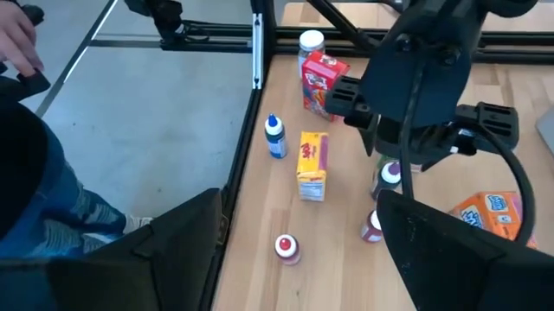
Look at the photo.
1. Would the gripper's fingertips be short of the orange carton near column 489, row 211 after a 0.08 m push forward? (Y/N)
Y.
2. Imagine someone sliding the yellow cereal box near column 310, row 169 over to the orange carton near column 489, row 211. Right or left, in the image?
right
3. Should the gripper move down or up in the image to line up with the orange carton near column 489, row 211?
down
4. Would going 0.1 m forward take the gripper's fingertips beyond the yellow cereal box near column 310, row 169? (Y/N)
N.
